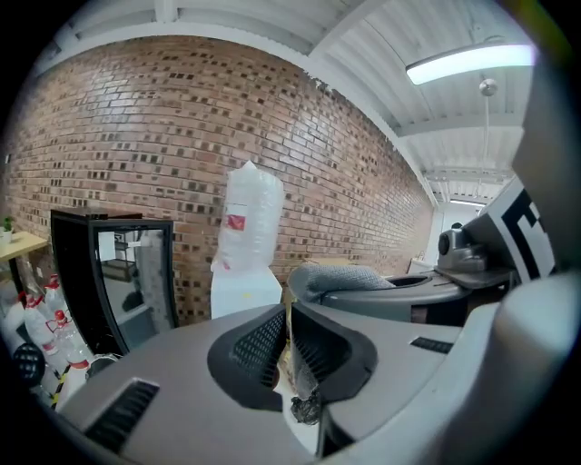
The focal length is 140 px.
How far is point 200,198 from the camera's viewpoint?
0.679m

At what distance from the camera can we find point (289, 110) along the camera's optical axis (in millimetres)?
774

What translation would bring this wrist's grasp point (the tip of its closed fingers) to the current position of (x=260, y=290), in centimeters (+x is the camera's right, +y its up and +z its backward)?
(-12.9, -19.4, -41.6)

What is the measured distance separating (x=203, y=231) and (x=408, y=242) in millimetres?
3076

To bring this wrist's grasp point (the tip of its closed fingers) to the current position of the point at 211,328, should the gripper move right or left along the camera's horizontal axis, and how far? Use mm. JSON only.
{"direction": "left", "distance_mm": 51}

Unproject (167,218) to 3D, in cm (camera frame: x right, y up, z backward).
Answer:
(-68.8, 6.4, -61.3)

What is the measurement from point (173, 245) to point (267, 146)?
0.824 metres

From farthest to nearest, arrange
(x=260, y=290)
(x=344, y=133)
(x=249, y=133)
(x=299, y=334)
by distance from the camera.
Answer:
(x=344, y=133) > (x=249, y=133) > (x=260, y=290) > (x=299, y=334)

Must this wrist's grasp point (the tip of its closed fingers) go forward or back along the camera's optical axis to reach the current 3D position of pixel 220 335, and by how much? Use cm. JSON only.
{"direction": "back", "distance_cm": 5.6}

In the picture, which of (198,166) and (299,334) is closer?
(299,334)

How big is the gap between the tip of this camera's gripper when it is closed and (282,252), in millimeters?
874

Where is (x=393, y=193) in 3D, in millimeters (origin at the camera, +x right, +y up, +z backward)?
(1376, 481, -1548)

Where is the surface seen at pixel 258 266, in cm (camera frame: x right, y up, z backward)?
(-14.1, -16.0, -57.6)

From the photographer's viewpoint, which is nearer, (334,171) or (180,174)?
(180,174)

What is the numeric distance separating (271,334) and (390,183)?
202.5 cm

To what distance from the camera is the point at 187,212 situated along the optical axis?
66.1cm

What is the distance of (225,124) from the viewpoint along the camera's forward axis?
0.640 m

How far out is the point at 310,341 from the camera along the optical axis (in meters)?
0.078

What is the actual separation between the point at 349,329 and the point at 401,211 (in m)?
2.410

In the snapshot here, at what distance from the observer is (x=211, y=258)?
30.24 inches

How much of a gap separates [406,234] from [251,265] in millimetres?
2656

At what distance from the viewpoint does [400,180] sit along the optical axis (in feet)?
5.282

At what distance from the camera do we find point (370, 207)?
4.421ft

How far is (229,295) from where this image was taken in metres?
0.469

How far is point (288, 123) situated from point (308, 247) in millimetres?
923

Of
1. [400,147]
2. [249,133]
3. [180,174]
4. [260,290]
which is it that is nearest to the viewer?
[260,290]

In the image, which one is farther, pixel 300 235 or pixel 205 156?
pixel 300 235
